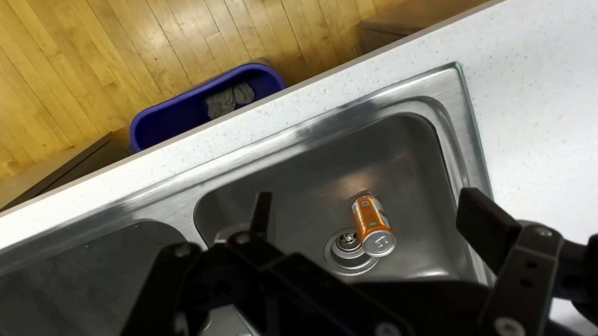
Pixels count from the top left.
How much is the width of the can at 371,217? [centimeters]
5.3
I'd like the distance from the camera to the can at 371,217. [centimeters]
56.7
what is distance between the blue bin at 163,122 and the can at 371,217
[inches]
25.4
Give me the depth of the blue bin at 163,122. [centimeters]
93.1
